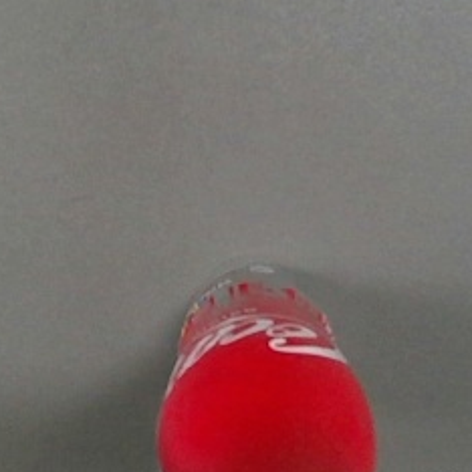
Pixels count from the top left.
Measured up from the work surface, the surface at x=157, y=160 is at 0 cm.
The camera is 28 cm above the work surface.
